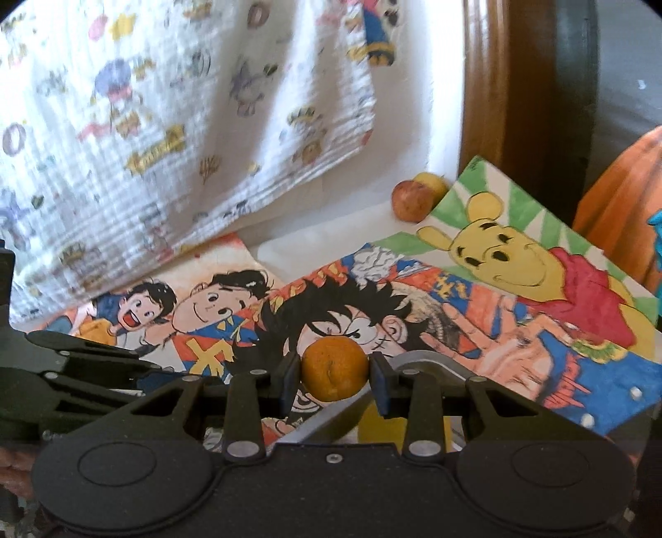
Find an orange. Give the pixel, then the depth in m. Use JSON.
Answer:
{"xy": [335, 375], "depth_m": 0.128}

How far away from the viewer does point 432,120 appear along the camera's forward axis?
0.46 m

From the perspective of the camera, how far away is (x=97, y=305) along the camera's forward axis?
11.98 inches

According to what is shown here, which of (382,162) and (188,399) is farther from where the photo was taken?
(382,162)

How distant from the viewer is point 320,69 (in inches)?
11.83

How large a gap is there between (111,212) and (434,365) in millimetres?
345

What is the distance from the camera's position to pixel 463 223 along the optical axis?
42.4 cm

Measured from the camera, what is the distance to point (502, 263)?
0.36 metres

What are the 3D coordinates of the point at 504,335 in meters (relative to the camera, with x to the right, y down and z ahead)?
(0.149, 0.043, 0.240)

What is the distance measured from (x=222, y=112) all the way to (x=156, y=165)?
8.9cm

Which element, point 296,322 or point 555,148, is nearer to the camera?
point 296,322

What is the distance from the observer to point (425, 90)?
42.6 centimetres

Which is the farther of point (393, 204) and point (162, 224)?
point (393, 204)

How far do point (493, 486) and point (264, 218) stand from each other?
0.40m

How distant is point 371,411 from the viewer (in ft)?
0.58

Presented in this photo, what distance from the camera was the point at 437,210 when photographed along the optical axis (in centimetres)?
44.6

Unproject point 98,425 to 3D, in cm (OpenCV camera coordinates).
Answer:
(-5.6, 3.3, 5.2)

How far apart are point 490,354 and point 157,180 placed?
1.179ft
